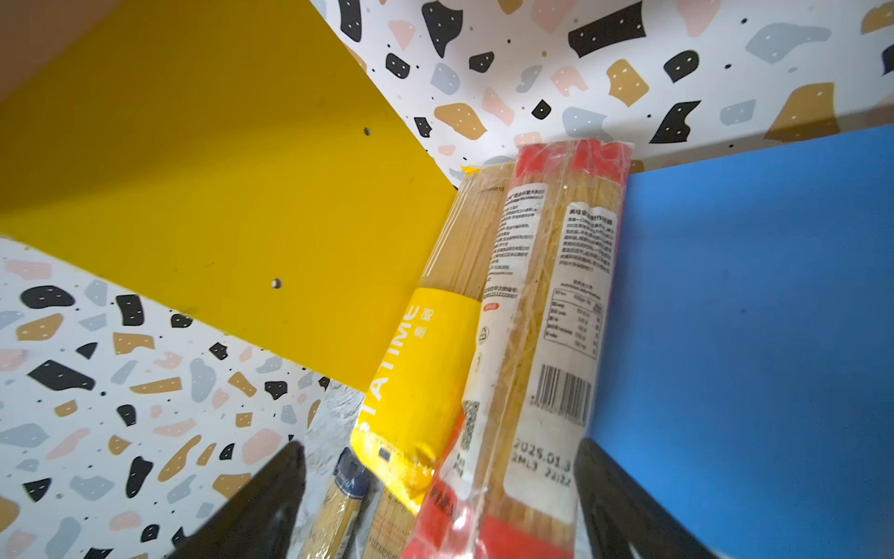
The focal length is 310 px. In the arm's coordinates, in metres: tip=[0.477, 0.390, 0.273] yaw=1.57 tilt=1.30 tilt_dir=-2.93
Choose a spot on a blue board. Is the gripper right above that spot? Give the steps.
Blue board: at (743, 416)
Going straight down, the gripper lands at: (539, 498)
Error right in the image ≈ 0.086 m
Error up in the image ≈ 0.023 m
Image right, in the arm's axes = (cos(yaw), sin(yaw)) = (cos(1.57), sin(1.57)) = (0.001, 1.000)
Image up, in the arm's axes = (-sin(yaw), cos(yaw)) = (-1.000, 0.001)
Move = error right * image right + error up * image up = 0.086 * (0.001, 1.000) + 0.023 * (-1.000, 0.001) = (-0.023, 0.086) m
Target = tip + move = (0.477, 0.390) + (-0.023, 0.086) = (0.454, 0.476) m
Distance to move = sqrt((-0.023)^2 + 0.086^2) = 0.089 m
Lined up (within 0.02 m)? 0.089 >= 0.02, so no
